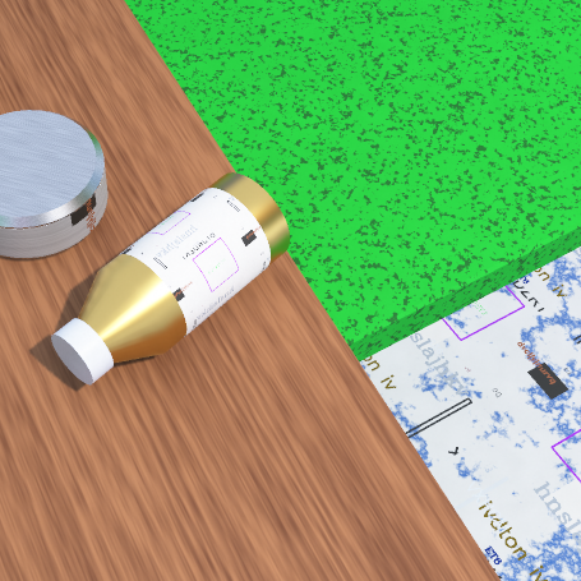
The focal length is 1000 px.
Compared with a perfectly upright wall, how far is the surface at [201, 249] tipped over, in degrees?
68°

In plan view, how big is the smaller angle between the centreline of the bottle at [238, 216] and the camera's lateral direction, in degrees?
48°

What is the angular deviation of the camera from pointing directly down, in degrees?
35°

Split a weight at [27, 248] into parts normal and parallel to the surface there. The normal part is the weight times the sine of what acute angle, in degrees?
0°

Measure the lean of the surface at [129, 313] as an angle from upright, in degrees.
52°

